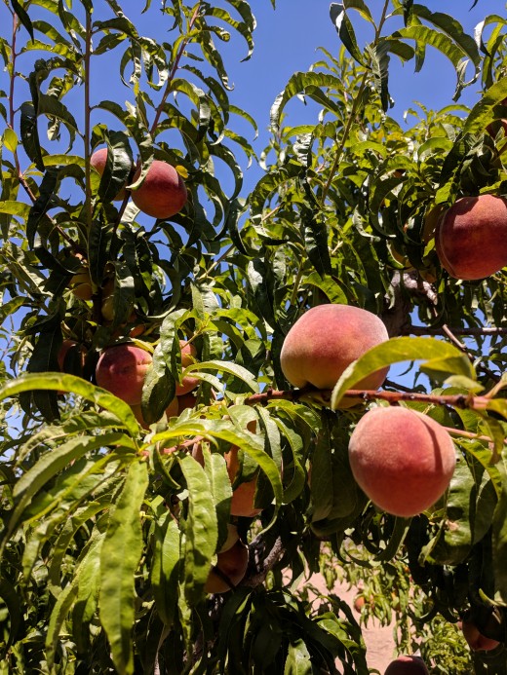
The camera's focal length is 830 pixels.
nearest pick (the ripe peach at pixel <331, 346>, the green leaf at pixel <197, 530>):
The green leaf.
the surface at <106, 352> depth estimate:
86.8 centimeters.
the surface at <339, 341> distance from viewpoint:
64.8 centimeters.
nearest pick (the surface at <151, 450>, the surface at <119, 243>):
The surface at <151, 450>.
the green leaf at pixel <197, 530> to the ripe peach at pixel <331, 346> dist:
19.3 centimeters.
